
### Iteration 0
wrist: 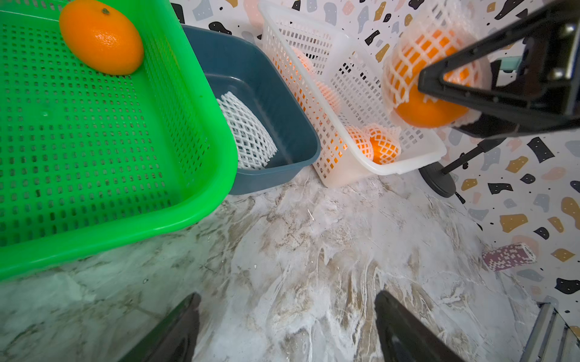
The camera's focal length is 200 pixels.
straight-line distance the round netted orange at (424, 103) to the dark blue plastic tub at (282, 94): 0.201 metres
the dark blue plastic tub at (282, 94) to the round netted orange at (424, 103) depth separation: 0.144 metres
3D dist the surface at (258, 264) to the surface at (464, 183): 0.632 metres

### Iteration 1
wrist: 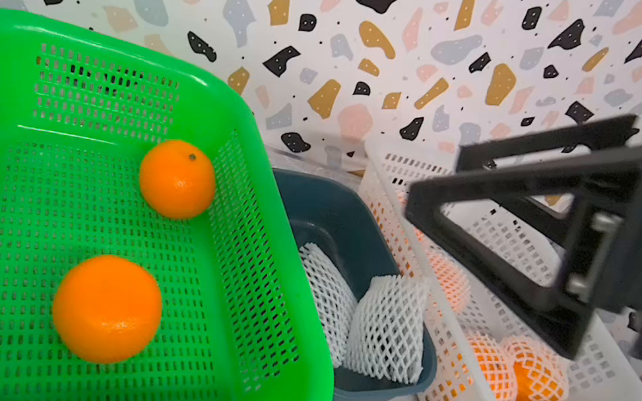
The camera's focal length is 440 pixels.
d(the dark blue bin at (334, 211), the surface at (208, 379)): 0.245 metres

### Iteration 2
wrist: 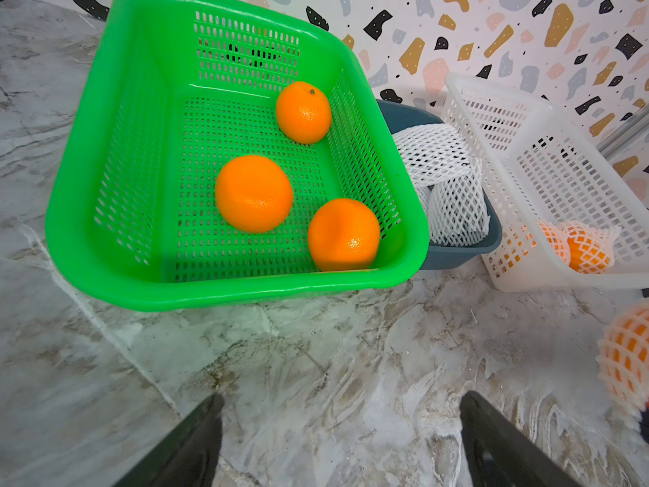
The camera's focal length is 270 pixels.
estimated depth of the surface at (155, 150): 0.297 metres
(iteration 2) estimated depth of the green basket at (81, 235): 0.171 metres
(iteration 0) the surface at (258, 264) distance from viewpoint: 0.227 metres
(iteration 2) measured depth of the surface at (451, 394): 0.263 metres
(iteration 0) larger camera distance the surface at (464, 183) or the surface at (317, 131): the surface at (464, 183)
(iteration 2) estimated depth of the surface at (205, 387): 0.219 metres
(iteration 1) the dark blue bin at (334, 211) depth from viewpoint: 0.528 metres
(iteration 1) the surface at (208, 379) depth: 0.345 metres
